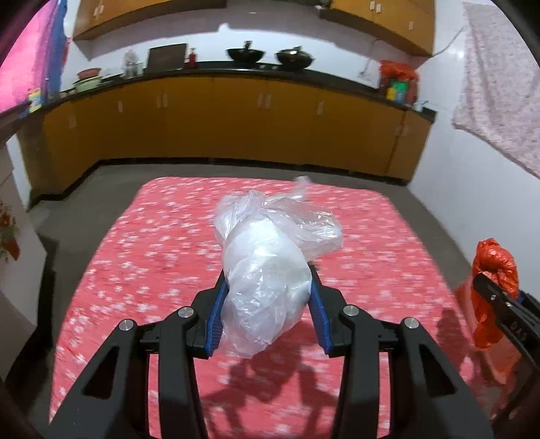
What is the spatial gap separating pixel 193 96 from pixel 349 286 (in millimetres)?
1510

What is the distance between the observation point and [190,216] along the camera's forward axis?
0.312 meters

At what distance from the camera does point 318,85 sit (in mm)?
1223

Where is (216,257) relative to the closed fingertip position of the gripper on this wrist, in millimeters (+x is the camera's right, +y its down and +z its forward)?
(-67, 14, 123)

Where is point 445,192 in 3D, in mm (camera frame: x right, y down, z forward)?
(1474, -219, 1270)

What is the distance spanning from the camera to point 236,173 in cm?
151.7

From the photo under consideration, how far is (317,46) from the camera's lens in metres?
1.405

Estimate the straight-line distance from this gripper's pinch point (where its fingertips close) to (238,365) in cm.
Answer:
10.5

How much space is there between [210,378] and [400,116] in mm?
1928

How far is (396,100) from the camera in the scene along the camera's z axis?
1.414 meters

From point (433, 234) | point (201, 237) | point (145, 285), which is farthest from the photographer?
point (433, 234)

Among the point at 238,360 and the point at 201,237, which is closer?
the point at 238,360

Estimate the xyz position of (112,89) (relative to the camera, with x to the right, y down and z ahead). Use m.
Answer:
(-1.241, -1.025, 1.044)

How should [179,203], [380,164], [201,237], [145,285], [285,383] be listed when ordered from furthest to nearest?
[380,164], [179,203], [201,237], [145,285], [285,383]

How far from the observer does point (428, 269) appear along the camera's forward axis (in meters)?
0.270

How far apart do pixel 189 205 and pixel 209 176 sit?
3.879 ft

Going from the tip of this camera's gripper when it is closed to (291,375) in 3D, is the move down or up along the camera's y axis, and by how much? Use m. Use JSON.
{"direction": "down", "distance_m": 0.107}

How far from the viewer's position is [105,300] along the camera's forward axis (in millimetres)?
173

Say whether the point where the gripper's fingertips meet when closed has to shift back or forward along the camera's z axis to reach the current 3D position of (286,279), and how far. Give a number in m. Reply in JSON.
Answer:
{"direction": "back", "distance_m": 0.039}

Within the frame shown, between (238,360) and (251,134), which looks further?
(251,134)

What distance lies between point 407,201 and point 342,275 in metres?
1.724

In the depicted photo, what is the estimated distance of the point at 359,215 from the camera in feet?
1.200

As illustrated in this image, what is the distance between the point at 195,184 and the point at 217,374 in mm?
337

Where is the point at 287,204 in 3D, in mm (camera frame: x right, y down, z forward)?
(11, -9, 130)

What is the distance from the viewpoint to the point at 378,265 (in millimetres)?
272

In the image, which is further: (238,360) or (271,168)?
(271,168)

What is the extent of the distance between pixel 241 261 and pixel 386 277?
0.815 ft
